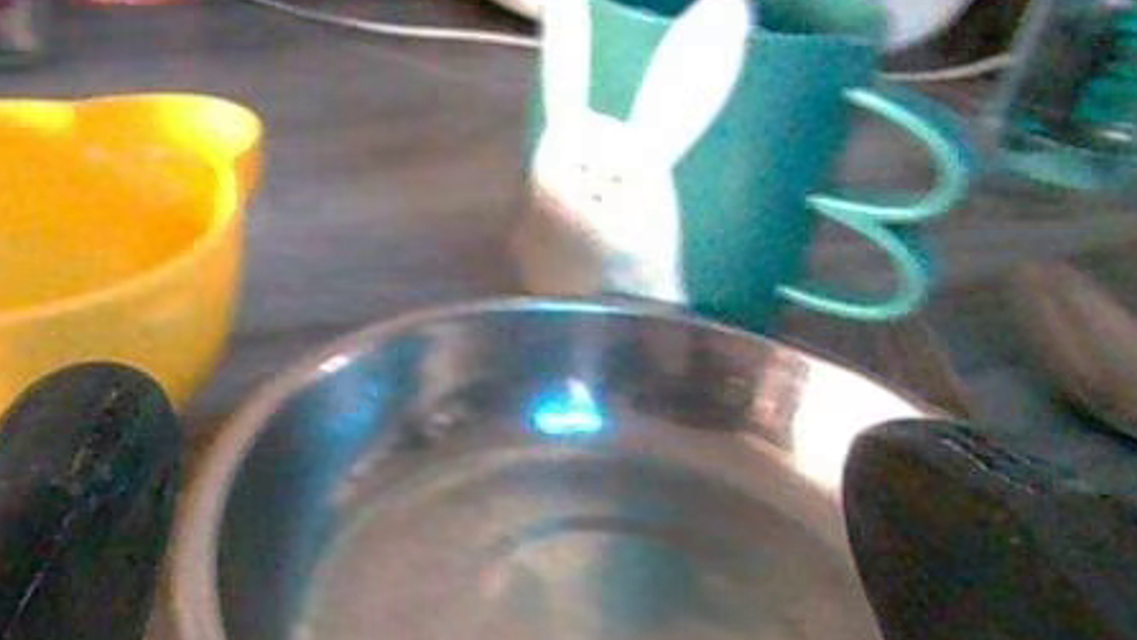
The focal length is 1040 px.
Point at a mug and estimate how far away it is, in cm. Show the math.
Location: (697, 98)
Opposite edges: (531, 115), (970, 174)
Size in the image = √((970 - 531)² + (174 - 115)²) = 443 px
Physical size ≈ 10.2 cm
Distance from the camera = focal length · physical size / size in the image = 1040 · 10.2 / 443 = 23.9 cm
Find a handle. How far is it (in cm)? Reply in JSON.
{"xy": [865, 212], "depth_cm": 23.8}
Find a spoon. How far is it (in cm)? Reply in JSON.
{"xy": [1110, 365], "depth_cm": 28.6}
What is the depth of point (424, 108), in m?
0.415
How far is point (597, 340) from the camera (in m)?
0.236
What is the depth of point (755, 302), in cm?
25.0
